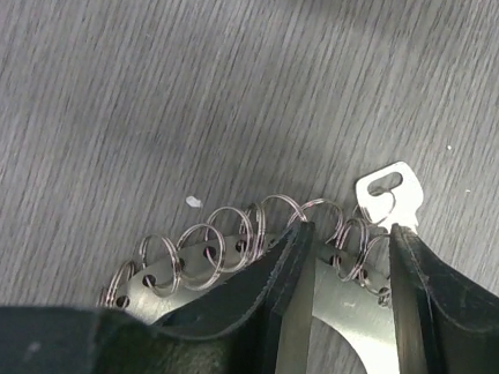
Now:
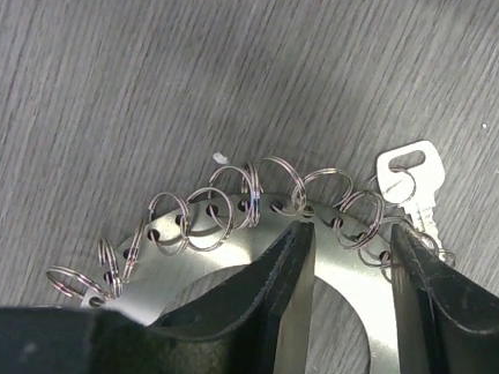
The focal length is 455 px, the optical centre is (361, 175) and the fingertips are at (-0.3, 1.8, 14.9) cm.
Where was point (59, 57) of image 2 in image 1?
[27, 114]
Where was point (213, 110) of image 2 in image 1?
[183, 154]
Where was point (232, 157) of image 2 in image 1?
[206, 199]
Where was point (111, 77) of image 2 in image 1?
[80, 130]
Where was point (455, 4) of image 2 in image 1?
[408, 36]
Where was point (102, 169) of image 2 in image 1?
[72, 223]
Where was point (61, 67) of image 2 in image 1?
[29, 125]
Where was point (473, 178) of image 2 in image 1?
[445, 199]
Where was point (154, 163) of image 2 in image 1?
[126, 212]
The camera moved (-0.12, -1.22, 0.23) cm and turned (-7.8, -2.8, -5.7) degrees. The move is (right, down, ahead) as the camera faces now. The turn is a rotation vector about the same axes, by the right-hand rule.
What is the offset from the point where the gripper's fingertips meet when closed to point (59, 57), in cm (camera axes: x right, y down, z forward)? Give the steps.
In image 1: (27, 114)
Lens distortion: small
Without the rotation = (27, 114) rotated by (7.8, 2.8, 5.7) degrees = (61, 20)
Parallax in y = 20 - 57 = -37 px
Pixels from centre = 20 - 175 = -155 px
Depth = (focal length * move down - pixels from centre * move ahead) / parallax = (455 * (-1.22) - (-155) * 0.23) / (-37) = (-555.1 - (-35.65)) / (-37) = -519.45 / (-37) = 14.0 cm
Right of the camera = (x - centre x) * depth / focal length = (59 - 361) * 14.0 / 455 = -9.3 cm
Down from the camera = (y - centre y) * depth / focal length = (57 - 175) * 14.0 / 455 = -3.6 cm
From the fingertips = (right, down, depth) - fingertips = (-9.3, -3.6, 14.0) - (-0.3, 1.8, 14.9) = (-9.0, -5.4, -0.9) cm
Between the fingers? no
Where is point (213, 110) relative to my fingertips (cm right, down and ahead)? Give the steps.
In image 1: (183, 154)
Lens distortion: small
Without the rotation = (183, 154) rotated by (7.8, 2.8, 5.7) degrees = (211, 76)
Parallax in y = 76 - 110 = -34 px
Pixels from centre = 76 - 175 = -99 px
Depth = (focal length * move down - pixels from centre * move ahead) / parallax = (455 * (-1.22) - (-99) * 0.23) / (-34) = (-555.1 - (-22.77)) / (-34) = -532.33 / (-34) = 15.7 cm
Right of the camera = (x - centre x) * depth / focal length = (213 - 361) * 15.7 / 455 = -5.1 cm
Down from the camera = (y - centre y) * depth / focal length = (110 - 175) * 15.7 / 455 = -2.2 cm
From the fingertips = (right, down, depth) - fingertips = (-5.1, -2.2, 15.7) - (-0.3, 1.8, 14.9) = (-4.8, -4.0, 0.8) cm
Between the fingers? no
